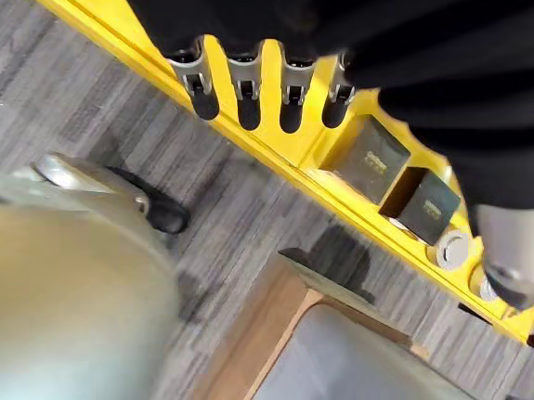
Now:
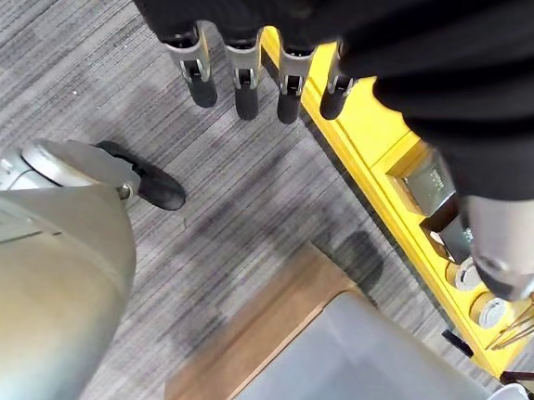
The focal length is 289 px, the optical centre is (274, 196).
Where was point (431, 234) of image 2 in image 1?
[391, 221]
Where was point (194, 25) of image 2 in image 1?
on the gripper
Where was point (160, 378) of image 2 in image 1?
out of view
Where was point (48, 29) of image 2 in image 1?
out of view
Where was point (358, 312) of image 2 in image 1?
[333, 326]
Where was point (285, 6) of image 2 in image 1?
on the gripper
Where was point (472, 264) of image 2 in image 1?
[449, 239]
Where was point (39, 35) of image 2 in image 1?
out of view
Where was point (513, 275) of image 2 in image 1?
on the gripper
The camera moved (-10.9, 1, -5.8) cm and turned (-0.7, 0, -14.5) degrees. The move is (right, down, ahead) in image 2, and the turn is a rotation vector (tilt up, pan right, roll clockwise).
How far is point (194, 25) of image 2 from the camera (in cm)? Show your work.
Match in image 1: it moves with the camera, so can't triangulate
Estimated depth ≈ 8.6 cm
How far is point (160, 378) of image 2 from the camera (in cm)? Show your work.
Match in image 1: out of view, so can't triangulate
Estimated depth ≈ 70.6 cm
